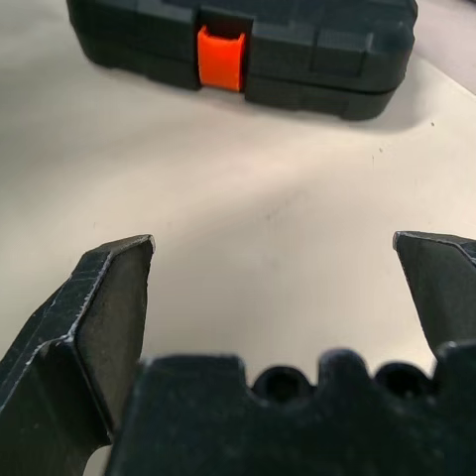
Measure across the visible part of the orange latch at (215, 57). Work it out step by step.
Physical span ≈ 2.6 cm
Edges: (198, 57), (242, 59)
Apparent span = √((242 - 198)² + (59 - 57)²) = 44 px
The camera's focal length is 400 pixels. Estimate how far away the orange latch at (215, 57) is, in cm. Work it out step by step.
Depth = focal length · physical span / apparent span = 400 · 2.6 / 44 = 23.6 cm
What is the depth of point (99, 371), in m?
0.063
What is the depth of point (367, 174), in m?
0.222
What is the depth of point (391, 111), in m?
0.253
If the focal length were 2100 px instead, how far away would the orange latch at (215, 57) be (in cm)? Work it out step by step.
Depth = focal length · physical span / apparent span = 2100 · 2.6 / 44 = 124.1 cm
